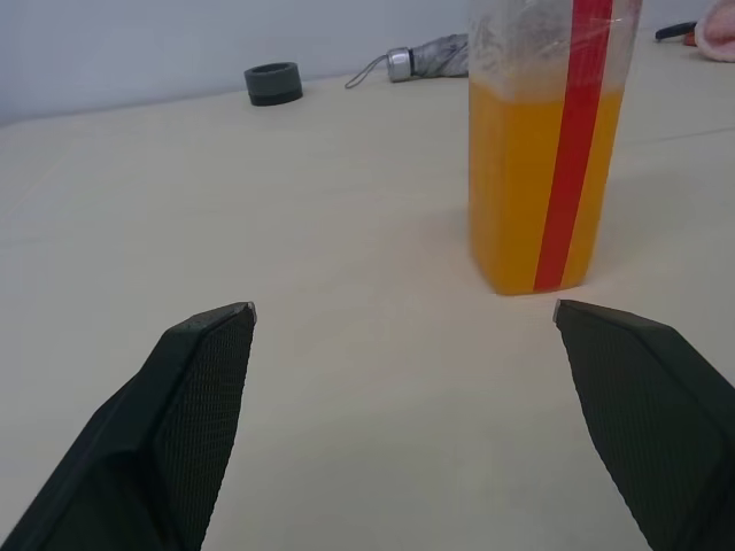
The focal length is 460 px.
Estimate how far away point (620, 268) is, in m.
0.207
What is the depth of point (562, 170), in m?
0.166
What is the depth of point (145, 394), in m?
0.063
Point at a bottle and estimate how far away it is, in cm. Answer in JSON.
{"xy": [549, 145], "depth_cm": 16.1}
